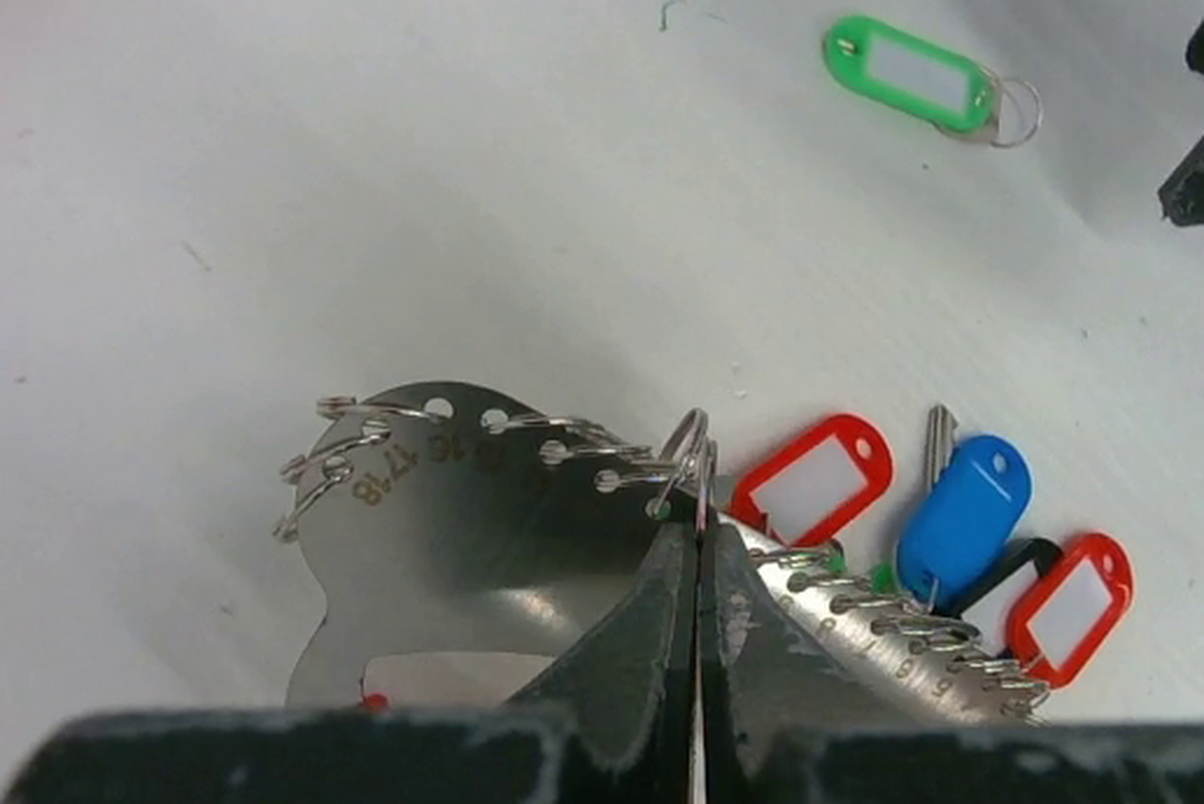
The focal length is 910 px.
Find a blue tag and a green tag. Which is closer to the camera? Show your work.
Blue tag: pixel (960, 530), depth: about 20.9 cm
Green tag: pixel (881, 64), depth: about 23.6 cm
Compare the depths: 20.9 < 23.6
Answer: blue tag
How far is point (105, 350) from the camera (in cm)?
17.3
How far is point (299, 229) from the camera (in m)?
0.188
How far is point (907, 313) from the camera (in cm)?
22.7
